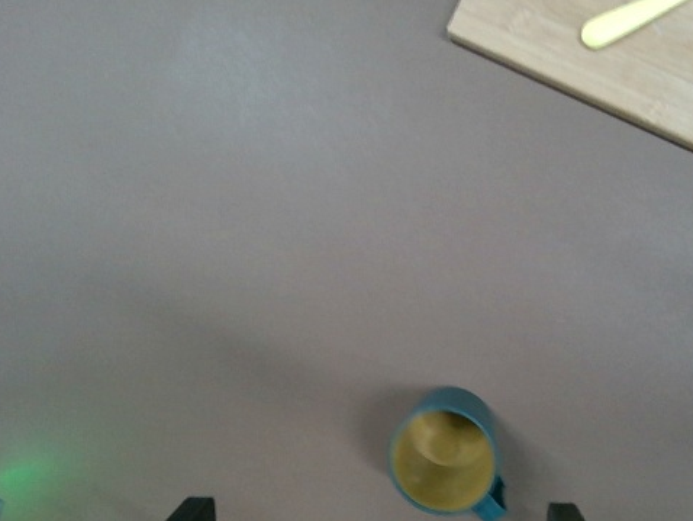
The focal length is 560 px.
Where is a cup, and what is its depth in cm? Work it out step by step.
Position in the image: (444, 454)
Edges: (388, 460), (498, 453)
Size in pixels = √((498 − 388)² + (460 − 453)²) = 110 px
Real size ≈ 8.3 cm
Depth = focal length × real size ÷ size in pixels = 560 × 8.3 ÷ 110 = 42.3 cm
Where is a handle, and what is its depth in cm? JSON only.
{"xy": [605, 29], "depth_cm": 45.1}
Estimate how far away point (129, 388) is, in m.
0.548
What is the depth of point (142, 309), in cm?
54.0
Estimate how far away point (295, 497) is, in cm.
53.3
